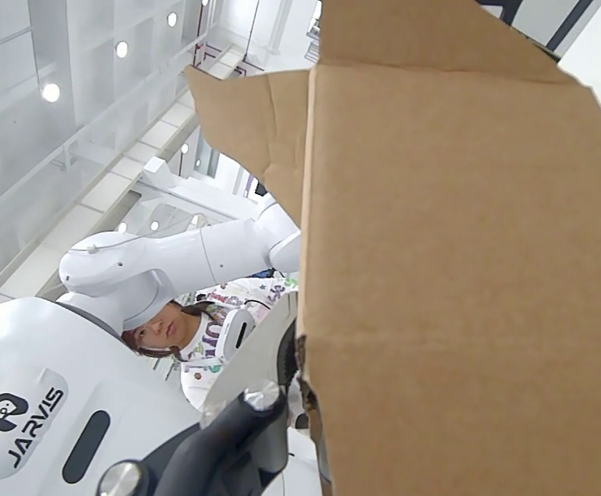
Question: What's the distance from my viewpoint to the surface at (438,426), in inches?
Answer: 2.2 in

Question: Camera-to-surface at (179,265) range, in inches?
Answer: 22.1 in

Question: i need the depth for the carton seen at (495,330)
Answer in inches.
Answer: 2.5 in

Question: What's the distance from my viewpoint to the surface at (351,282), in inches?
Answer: 2.8 in

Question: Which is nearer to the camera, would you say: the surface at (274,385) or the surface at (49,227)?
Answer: The surface at (274,385)

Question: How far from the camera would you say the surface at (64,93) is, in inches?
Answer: 196.4 in

